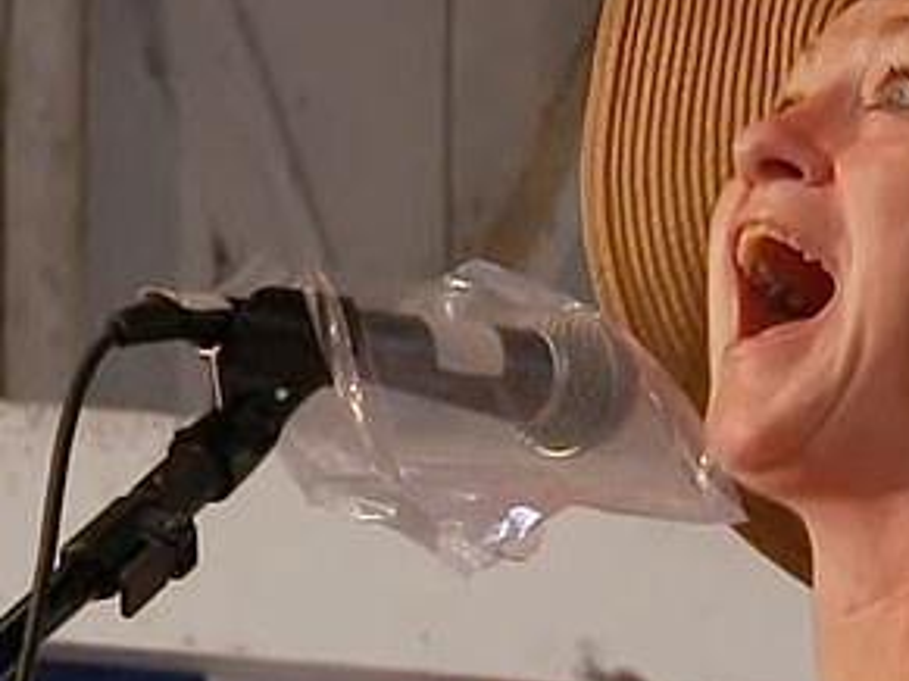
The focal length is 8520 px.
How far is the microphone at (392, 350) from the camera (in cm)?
277.4
